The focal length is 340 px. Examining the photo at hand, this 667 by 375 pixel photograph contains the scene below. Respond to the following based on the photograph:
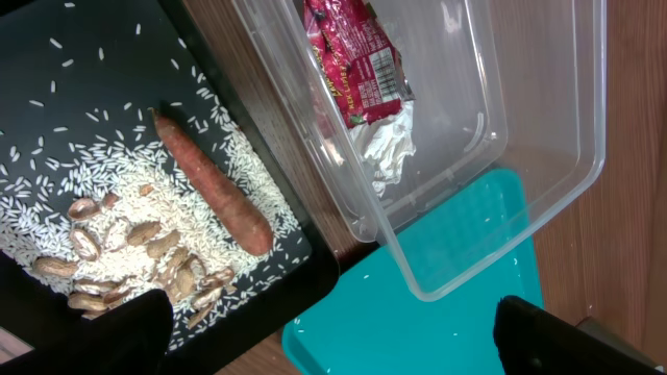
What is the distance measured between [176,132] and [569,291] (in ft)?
1.962

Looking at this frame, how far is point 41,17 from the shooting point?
18.5 cm

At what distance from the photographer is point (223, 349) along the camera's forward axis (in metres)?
0.285

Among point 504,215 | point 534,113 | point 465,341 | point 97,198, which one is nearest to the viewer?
point 97,198

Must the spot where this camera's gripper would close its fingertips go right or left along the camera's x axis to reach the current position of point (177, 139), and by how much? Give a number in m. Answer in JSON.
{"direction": "left", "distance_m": 0.103}

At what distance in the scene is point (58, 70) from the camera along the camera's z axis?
195 mm

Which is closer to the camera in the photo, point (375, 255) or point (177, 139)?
point (177, 139)

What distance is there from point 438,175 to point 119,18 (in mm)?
281

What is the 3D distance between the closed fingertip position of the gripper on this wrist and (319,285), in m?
0.213

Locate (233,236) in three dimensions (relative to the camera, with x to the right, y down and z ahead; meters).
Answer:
(-0.075, 0.036, 0.254)

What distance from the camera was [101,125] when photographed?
0.696 ft

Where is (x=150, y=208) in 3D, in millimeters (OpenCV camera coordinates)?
(-130, 14, 238)

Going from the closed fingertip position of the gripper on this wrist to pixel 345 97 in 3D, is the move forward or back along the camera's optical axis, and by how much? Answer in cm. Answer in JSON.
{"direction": "forward", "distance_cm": 13.5}

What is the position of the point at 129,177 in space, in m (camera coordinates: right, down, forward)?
(-0.139, -0.008, 0.228)

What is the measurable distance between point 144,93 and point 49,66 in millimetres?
49

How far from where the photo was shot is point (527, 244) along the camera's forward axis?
42.6 cm

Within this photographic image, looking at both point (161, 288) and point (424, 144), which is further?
point (424, 144)

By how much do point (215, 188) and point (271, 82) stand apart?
86 millimetres

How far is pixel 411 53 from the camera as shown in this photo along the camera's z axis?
28.2cm

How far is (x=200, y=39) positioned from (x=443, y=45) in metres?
0.197

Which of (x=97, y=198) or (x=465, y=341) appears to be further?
(x=465, y=341)

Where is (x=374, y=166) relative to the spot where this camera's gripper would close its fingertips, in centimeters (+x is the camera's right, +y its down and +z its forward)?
(3.1, -5.1, 16.1)

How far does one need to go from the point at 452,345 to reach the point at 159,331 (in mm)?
447

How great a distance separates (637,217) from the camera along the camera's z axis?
0.533m

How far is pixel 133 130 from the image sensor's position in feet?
0.722

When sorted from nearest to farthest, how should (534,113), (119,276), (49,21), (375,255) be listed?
(49,21), (119,276), (534,113), (375,255)

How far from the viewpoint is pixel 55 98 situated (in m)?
0.199
